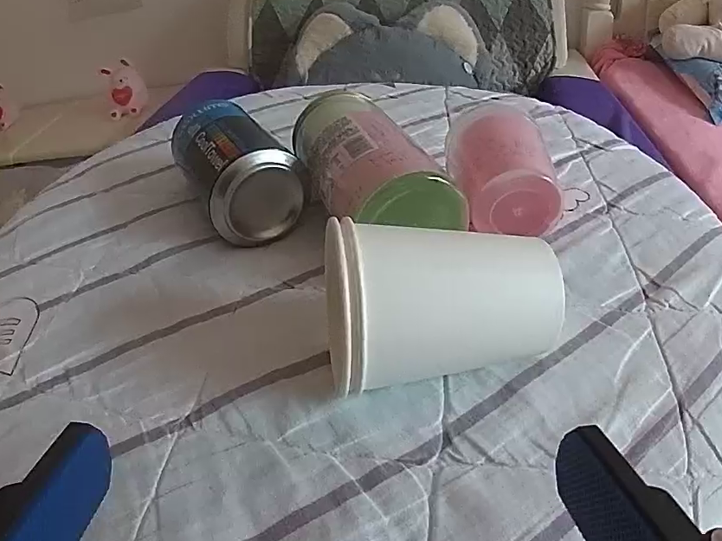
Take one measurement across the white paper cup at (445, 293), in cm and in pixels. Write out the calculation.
True size: about 5.6 cm
Edge pixels: (442, 230), (449, 373)
Size in the image = sqrt((449 - 442)^2 + (373 - 230)^2) = 143 px
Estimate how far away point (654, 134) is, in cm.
76.3
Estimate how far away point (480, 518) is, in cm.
17.0
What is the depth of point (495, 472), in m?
0.184
